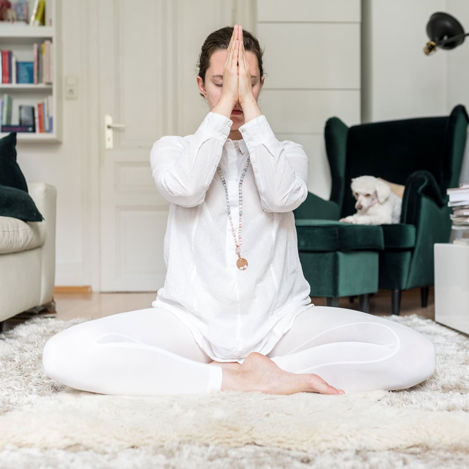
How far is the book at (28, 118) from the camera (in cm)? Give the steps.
Endpoints: (28, 105), (28, 131)
Actual size ≈ 19.1 cm
Size in pixels = 131 - 105 = 26 px
Focal length ≈ 530 px
Distance = focal length · actual size / size in pixels = 530 · 19.1 / 26 = 389.3 cm
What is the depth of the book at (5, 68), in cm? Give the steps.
Endpoints: (5, 50), (6, 83)
Actual size ≈ 24.1 cm
Size in pixels = √((6 - 5)² + (83 - 50)²) = 33 px
Distance = focal length · actual size / size in pixels = 530 · 24.1 / 33 = 387.1 cm
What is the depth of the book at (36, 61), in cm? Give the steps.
Endpoints: (36, 43), (36, 83)
Actual size ≈ 28.9 cm
Size in pixels = 83 - 43 = 40 px
Distance = focal length · actual size / size in pixels = 530 · 28.9 / 40 = 382.9 cm
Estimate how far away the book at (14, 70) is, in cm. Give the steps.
Endpoints: (14, 54), (14, 84)
Actual size ≈ 21.5 cm
Size in pixels = 84 - 54 = 30 px
Distance = focal length · actual size / size in pixels = 530 · 21.5 / 30 = 379.8 cm
